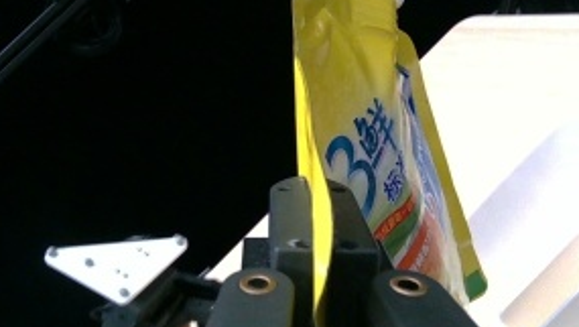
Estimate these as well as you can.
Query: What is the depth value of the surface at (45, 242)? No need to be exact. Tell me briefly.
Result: Maybe 1.02 metres.
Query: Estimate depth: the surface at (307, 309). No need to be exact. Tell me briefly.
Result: Roughly 0.08 metres from the viewpoint.
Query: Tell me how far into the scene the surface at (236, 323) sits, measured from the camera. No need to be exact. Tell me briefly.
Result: Approximately 0.06 metres.
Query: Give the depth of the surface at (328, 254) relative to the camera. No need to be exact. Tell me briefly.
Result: Estimated at 0.07 metres.
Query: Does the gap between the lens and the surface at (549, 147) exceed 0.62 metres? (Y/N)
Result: N.
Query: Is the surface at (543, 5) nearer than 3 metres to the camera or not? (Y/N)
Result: Y.
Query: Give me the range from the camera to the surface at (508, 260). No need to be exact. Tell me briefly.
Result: Approximately 0.30 metres.
